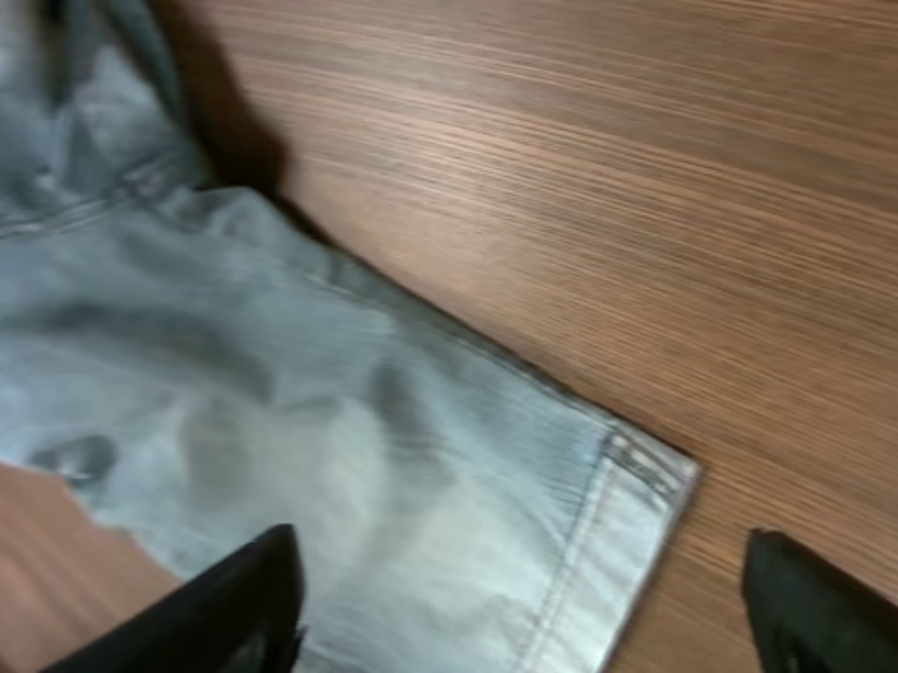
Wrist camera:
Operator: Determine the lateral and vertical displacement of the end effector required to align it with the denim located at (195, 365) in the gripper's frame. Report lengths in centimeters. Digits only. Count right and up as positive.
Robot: (-19.0, -8.3)
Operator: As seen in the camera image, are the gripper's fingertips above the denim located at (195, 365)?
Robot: no
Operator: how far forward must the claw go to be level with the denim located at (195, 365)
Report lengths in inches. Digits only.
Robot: 8.8
